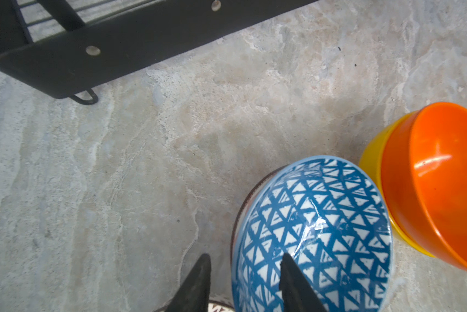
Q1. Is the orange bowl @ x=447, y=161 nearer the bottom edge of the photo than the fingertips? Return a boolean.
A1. False.

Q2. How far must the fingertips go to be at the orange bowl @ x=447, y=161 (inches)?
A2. 7.6 inches, roughly.

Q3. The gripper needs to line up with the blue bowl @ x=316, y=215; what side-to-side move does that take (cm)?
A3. My estimate is 5.9 centimeters to the right.

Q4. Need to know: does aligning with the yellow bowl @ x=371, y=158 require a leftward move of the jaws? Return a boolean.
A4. False

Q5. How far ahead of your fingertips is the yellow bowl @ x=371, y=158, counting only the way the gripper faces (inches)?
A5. Something like 3.0 inches.

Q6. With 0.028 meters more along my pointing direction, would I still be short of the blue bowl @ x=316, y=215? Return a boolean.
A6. True

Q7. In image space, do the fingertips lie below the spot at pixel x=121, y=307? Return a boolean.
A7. False.

